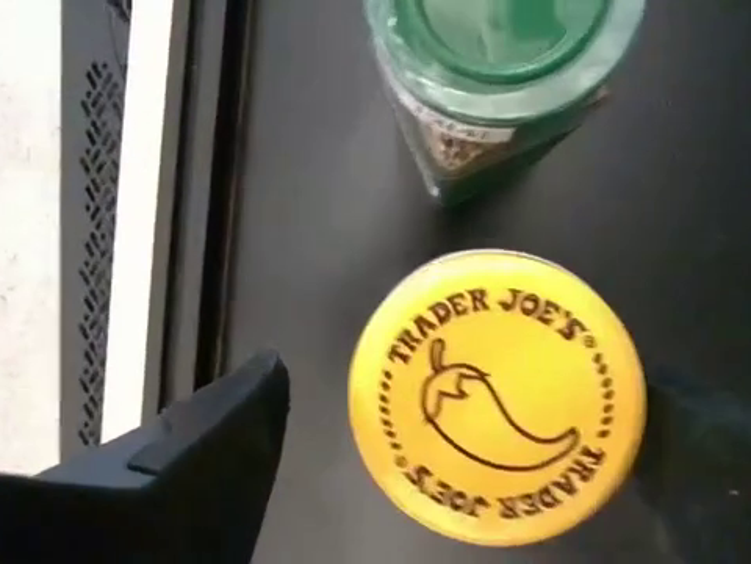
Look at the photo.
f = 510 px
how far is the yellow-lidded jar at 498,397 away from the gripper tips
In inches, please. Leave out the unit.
1.4

